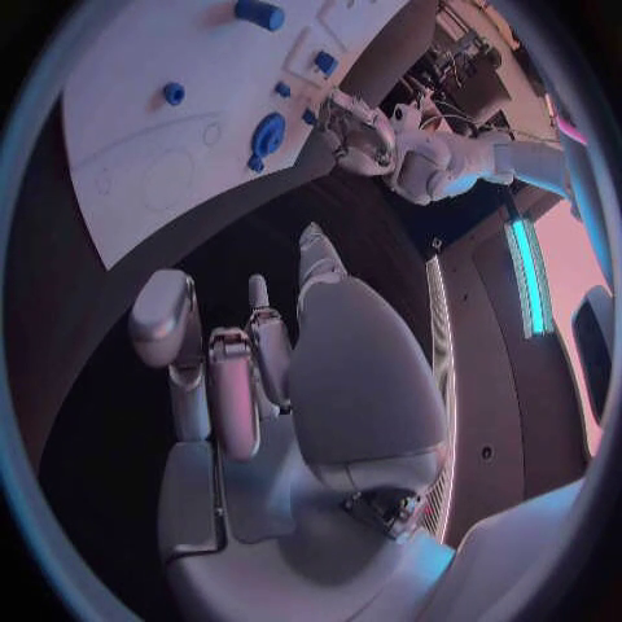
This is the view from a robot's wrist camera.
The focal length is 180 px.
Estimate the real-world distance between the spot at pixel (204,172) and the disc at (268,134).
9.9 centimetres
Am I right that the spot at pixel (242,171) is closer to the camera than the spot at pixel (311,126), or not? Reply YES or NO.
YES
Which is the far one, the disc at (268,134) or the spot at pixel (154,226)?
the disc at (268,134)
